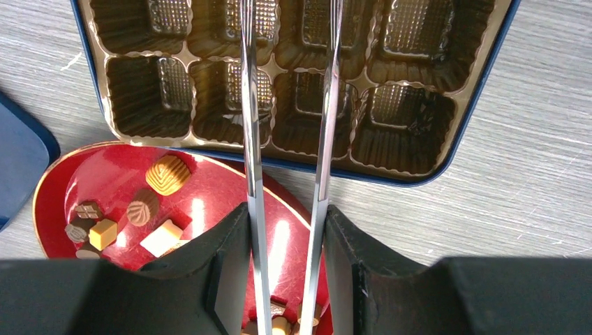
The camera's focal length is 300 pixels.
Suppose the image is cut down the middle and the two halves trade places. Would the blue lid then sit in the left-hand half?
no
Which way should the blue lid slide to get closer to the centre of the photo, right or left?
right
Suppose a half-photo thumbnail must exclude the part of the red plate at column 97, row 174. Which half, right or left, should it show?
right
